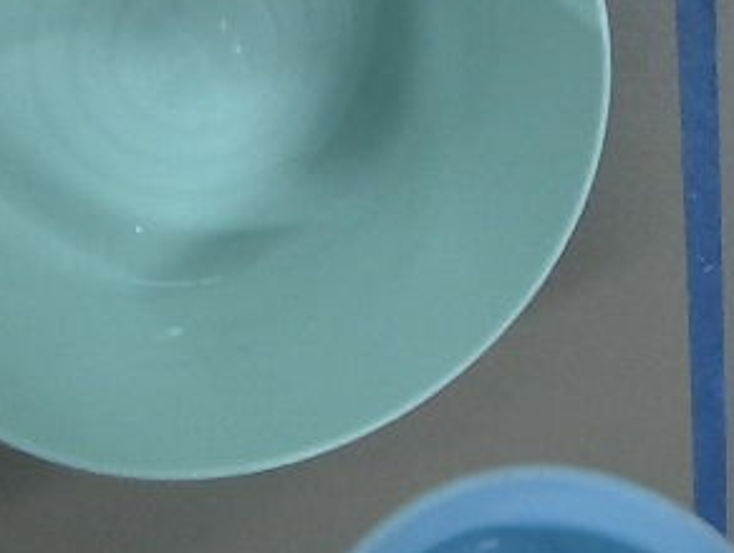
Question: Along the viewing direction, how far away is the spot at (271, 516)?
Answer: 26.4 cm

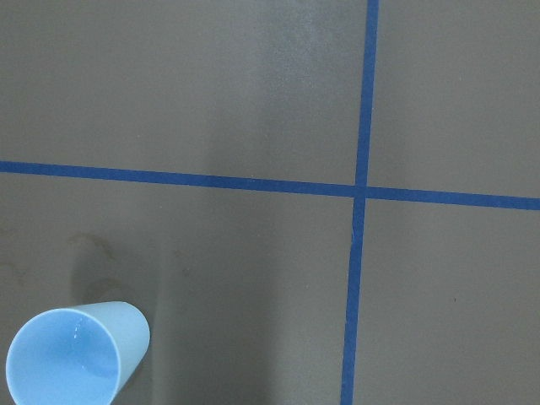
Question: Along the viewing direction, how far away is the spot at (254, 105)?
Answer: 33.8 cm

